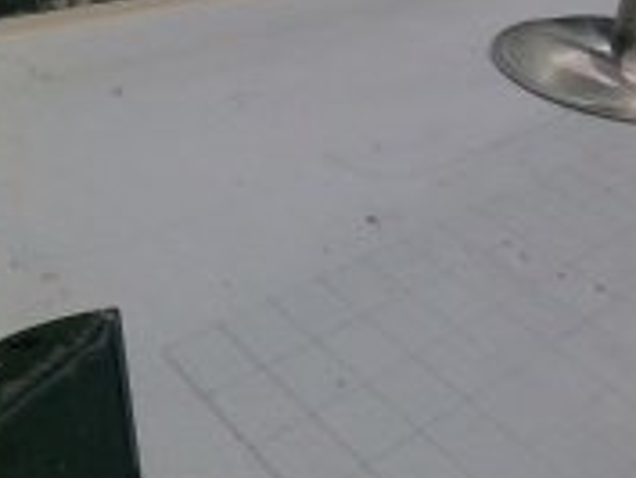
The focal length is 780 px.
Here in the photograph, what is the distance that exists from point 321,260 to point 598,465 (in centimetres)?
12.1

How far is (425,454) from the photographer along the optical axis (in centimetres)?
20.8

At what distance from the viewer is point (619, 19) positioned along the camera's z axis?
0.429 meters

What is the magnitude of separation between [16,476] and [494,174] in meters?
0.288

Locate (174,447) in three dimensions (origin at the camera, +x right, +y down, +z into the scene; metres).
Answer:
(-0.037, 0.056, 0.210)

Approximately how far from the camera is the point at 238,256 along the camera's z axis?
0.282 meters

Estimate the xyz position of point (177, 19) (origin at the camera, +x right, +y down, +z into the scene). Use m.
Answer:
(-0.077, -0.124, 0.472)

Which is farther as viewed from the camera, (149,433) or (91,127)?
(91,127)

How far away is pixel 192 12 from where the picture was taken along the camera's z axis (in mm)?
484

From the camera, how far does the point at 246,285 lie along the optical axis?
268mm

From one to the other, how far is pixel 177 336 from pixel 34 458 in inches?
6.80

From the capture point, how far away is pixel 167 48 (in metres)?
0.434

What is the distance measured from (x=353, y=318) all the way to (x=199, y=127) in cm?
14.4

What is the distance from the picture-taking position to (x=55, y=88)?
39.0cm

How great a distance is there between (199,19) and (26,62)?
10.5 cm

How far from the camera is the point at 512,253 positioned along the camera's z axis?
11.30 inches

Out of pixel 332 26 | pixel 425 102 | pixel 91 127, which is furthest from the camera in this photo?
pixel 332 26

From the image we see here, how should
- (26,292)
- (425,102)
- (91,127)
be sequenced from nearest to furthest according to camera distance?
(26,292)
(91,127)
(425,102)

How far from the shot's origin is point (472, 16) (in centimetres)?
50.6

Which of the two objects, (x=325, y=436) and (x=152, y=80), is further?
(x=152, y=80)

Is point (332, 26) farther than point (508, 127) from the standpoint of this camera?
Yes

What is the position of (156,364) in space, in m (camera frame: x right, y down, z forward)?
(-0.047, 0.037, 0.236)

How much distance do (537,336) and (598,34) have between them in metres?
0.278
